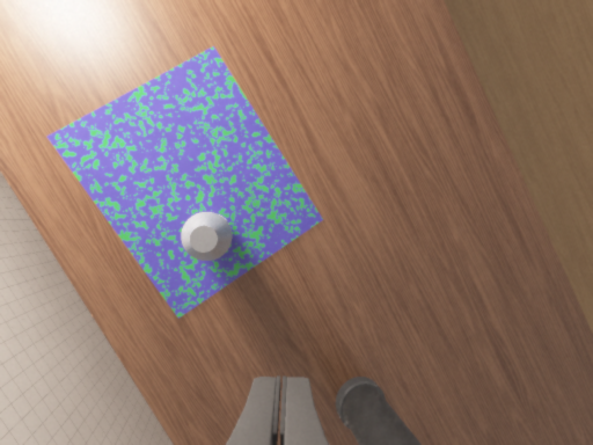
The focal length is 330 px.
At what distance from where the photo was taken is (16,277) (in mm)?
860

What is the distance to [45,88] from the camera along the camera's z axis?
50.5 centimetres

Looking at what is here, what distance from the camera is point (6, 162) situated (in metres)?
0.496

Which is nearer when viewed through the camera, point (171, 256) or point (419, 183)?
point (171, 256)

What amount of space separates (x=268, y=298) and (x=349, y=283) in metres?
0.150

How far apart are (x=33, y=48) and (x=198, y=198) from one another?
329 millimetres

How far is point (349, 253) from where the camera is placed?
0.606 meters

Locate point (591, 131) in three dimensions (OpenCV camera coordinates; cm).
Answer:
(153.3, -47.3, 172.6)

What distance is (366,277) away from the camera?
0.613 meters

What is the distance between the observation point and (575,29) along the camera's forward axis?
169.8 cm

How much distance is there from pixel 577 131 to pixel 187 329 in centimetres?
209.8

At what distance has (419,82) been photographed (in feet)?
2.070

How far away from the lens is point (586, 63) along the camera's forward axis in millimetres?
1715

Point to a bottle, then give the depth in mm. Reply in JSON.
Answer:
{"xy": [206, 235], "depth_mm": 370}

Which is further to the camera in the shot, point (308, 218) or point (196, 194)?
point (308, 218)

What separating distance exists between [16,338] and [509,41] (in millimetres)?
2206

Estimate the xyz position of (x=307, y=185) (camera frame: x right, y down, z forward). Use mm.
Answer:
(20, -65, 589)
